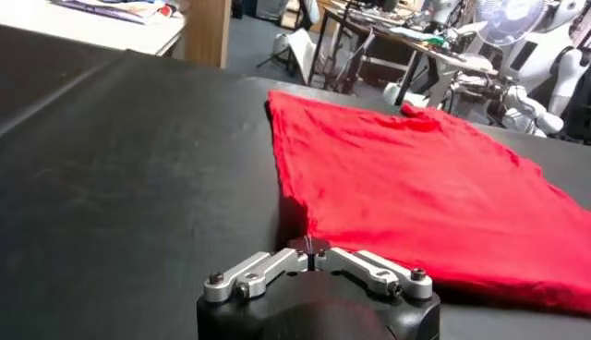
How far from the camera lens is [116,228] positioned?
0.239m

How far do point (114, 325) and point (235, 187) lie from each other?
6.45 inches

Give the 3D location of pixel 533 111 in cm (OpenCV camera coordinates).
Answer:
(124.8, -31.4, 157.9)

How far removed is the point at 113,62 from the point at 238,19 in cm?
526.7

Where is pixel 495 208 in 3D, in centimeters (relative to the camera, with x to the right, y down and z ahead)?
(26.9, 5.0, 40.6)

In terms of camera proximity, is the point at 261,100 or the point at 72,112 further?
the point at 261,100

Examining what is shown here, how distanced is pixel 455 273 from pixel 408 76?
236.0 cm

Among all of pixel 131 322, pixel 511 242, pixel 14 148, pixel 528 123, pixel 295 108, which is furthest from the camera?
pixel 528 123

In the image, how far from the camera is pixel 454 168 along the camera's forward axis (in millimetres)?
477

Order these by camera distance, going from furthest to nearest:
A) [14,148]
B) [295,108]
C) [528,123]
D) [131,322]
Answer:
[528,123], [295,108], [14,148], [131,322]

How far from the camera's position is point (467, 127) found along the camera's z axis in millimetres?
630

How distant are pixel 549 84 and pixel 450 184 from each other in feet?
6.045

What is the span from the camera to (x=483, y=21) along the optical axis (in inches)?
58.55

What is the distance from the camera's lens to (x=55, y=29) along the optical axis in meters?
0.592

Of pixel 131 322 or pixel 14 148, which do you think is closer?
pixel 131 322

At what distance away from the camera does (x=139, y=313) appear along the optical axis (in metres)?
0.191

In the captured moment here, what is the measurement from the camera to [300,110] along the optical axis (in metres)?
0.509

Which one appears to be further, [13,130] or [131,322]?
[13,130]

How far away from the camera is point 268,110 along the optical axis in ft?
1.639

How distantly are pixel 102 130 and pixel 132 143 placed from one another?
0.140 feet

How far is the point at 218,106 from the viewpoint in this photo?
468mm

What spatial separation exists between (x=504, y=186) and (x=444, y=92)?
4.874ft

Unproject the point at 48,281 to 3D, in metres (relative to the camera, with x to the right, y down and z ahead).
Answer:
(-0.160, 0.071, 0.194)
